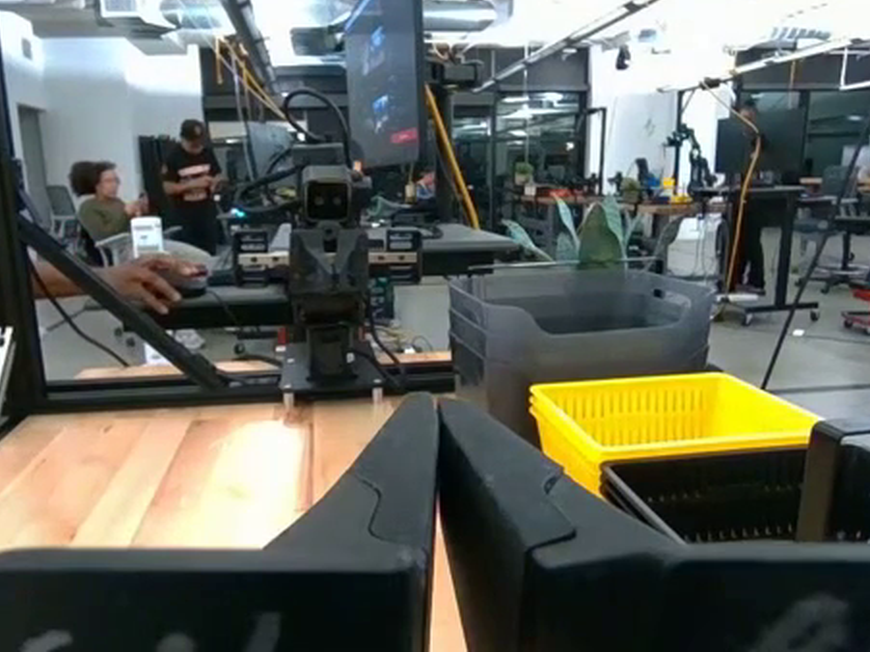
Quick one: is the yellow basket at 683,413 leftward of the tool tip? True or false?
False.

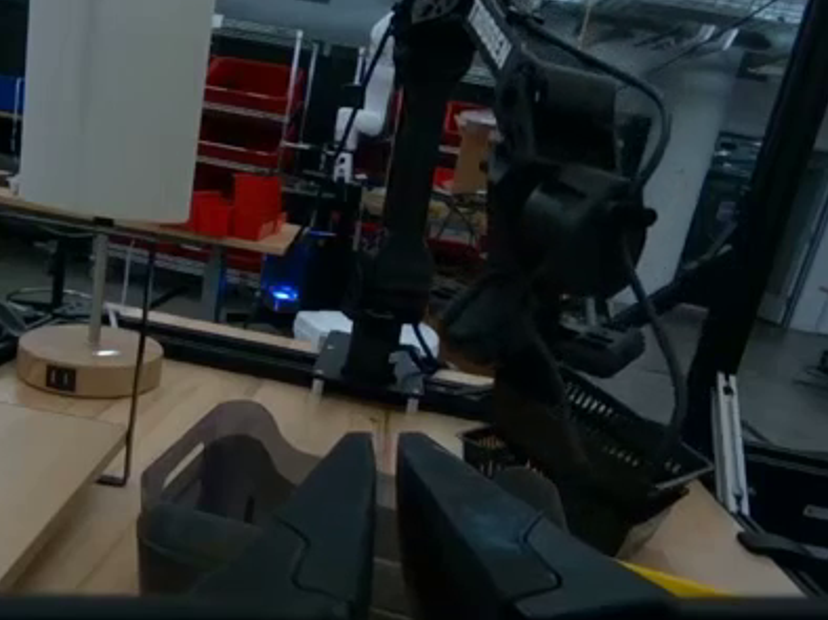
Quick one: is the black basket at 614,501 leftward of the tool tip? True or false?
False.

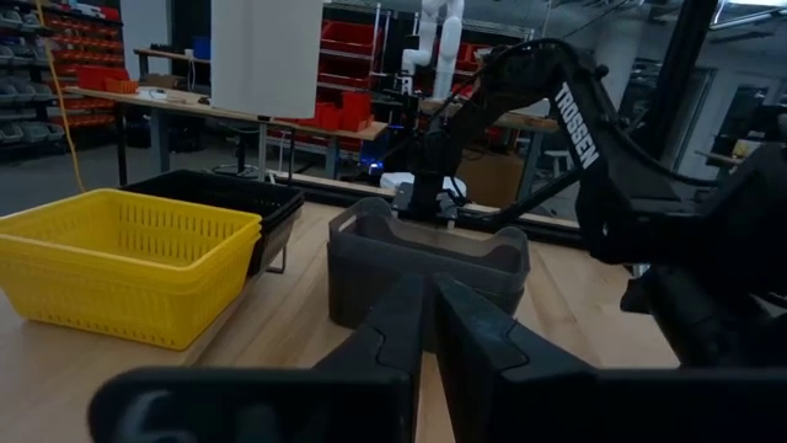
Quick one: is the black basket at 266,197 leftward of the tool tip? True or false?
True.

